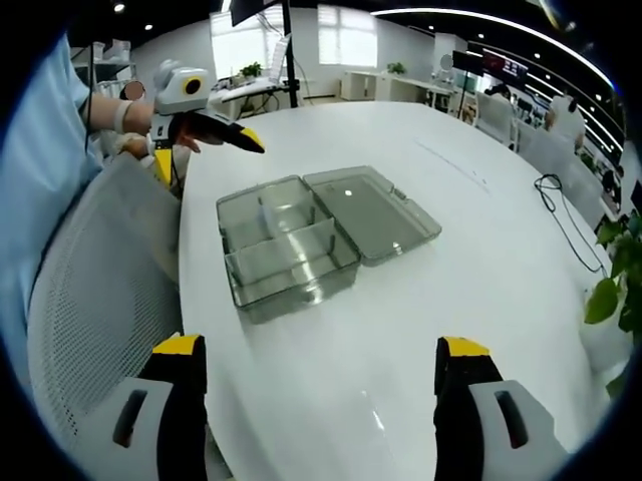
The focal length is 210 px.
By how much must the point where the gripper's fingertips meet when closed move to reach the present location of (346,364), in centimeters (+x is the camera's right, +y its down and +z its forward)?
(1.8, 4.2, 3.8)

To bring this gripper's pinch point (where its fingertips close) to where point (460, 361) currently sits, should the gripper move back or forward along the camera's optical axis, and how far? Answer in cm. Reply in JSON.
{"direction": "back", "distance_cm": 5.6}

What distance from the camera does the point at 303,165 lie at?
15.06 inches

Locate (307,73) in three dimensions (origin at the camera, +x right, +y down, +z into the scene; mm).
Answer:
(-311, -3748, 3513)

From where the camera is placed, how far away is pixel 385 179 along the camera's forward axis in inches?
11.41

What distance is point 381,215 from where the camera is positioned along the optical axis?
0.819ft

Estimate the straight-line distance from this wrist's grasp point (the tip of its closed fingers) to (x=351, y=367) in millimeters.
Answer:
61

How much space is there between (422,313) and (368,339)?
63 millimetres

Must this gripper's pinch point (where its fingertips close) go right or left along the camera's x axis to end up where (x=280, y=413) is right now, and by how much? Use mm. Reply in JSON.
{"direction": "left", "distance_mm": 38}

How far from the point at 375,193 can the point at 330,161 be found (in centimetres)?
15.5

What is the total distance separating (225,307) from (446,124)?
0.965m

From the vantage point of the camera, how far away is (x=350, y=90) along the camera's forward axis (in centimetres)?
363.6

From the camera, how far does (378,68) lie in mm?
3692

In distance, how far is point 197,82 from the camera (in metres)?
0.181

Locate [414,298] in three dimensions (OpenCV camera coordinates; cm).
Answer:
(9.7, 5.5, 20.3)

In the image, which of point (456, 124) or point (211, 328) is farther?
point (456, 124)

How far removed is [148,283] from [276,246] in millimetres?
204

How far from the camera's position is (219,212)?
0.766ft

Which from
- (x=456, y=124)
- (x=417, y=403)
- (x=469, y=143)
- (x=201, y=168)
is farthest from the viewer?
(x=456, y=124)

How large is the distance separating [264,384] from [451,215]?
1.088 ft

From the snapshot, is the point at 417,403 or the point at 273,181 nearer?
the point at 417,403

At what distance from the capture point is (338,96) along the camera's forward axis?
4.087 metres

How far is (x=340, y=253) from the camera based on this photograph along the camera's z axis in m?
0.219

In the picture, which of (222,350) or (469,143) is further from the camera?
(469,143)

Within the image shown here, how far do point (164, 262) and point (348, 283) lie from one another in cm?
27.5

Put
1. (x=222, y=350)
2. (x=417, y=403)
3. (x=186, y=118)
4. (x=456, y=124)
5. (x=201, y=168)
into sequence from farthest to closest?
(x=456, y=124) → (x=201, y=168) → (x=186, y=118) → (x=222, y=350) → (x=417, y=403)

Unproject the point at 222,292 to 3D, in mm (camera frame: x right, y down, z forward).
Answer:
(-109, 52, 212)
